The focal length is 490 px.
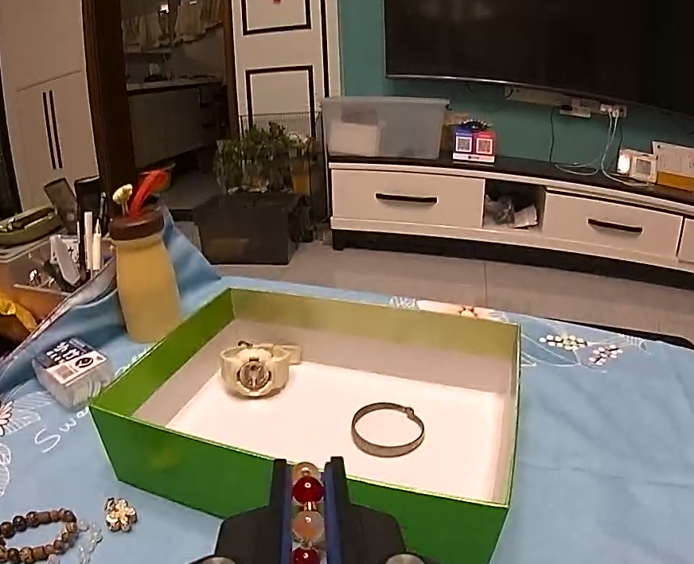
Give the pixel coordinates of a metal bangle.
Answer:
(387, 428)

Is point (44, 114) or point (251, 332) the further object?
point (44, 114)

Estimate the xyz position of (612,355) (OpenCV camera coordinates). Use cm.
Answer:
(29.6, 7.2, 48.3)

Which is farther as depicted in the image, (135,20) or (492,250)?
(135,20)

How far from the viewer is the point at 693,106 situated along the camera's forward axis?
5.352 feet

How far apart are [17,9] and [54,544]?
10.711 feet

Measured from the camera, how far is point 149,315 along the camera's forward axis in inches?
19.97

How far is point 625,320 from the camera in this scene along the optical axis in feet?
4.957

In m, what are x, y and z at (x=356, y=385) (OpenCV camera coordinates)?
(0.009, 0.093, 0.436)

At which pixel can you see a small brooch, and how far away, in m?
(119, 512), 0.278 m

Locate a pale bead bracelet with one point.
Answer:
(79, 559)

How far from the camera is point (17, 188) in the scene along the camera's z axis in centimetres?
271.0

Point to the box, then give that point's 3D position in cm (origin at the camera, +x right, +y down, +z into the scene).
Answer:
[212, 480], at (-8.3, 12.2, 27.7)

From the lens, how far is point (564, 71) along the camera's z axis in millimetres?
1757

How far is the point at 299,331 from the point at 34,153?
2.980 metres

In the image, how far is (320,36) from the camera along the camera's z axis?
1971 millimetres

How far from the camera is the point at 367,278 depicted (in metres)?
1.788

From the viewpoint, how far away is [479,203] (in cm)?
181.0

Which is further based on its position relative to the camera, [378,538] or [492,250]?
[492,250]

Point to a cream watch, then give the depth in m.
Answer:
(255, 367), 0.414 m

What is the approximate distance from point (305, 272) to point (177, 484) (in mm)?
1565

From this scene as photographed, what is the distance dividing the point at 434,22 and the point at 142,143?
210.0 centimetres
